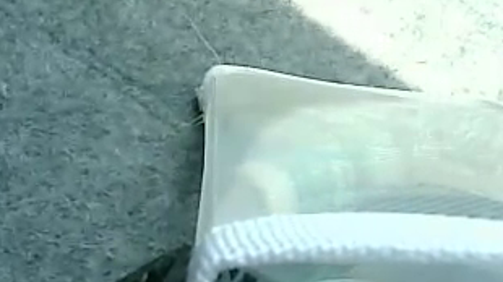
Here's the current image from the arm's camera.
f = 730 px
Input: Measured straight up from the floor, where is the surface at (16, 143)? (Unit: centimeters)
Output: 0.0 cm
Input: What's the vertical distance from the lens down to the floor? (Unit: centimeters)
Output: 29.3 cm
